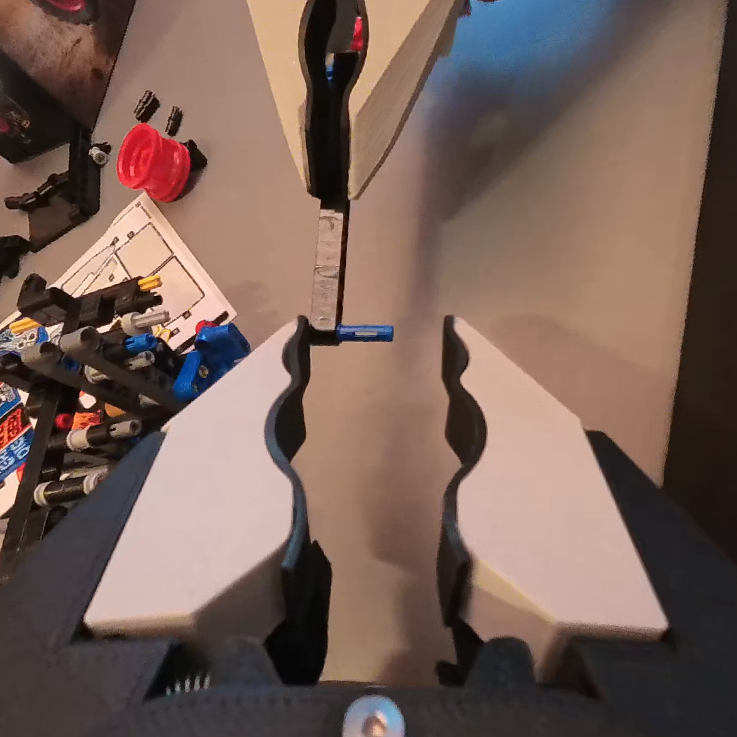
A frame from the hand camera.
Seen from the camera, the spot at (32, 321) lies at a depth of 19.7 centimetres.
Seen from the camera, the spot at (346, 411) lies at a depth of 18.2 centimetres.
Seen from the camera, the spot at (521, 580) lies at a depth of 6.6 centimetres.
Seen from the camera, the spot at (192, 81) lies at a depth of 29.2 centimetres.
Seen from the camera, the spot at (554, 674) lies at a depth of 6.3 centimetres.
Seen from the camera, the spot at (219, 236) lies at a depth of 23.9 centimetres.
